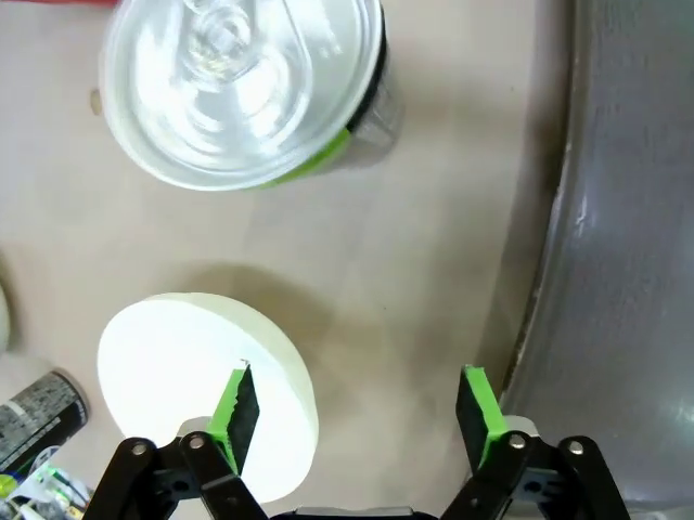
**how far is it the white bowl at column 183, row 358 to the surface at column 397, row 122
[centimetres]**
Approximately 13.3 centimetres.

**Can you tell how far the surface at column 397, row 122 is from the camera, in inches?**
Approximately 6.1 inches.

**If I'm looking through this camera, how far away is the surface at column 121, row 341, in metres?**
Approximately 0.151 metres.

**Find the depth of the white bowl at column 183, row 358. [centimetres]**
Approximately 15.3 centimetres.

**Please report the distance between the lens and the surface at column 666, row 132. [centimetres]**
Approximately 13.1 centimetres.

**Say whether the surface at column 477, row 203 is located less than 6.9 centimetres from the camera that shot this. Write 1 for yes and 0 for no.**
0

